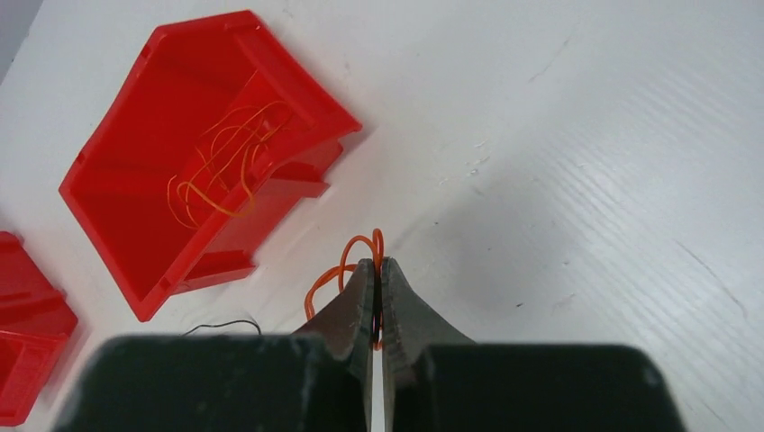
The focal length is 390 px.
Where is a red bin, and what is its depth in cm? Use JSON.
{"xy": [192, 171], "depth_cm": 32.5}
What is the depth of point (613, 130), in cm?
21.5
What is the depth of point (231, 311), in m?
0.32
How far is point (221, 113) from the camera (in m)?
0.31
